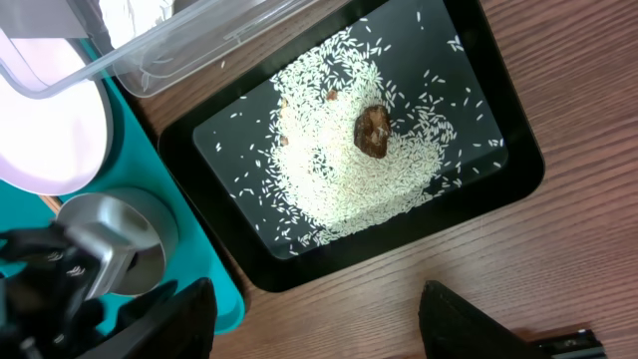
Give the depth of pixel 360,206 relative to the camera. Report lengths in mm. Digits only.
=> 310
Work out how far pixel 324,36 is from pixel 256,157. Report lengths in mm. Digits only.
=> 124
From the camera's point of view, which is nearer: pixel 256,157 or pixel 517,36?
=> pixel 517,36
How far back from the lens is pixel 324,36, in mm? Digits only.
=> 259
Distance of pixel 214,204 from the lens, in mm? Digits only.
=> 319
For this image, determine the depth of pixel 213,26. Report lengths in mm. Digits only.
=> 266
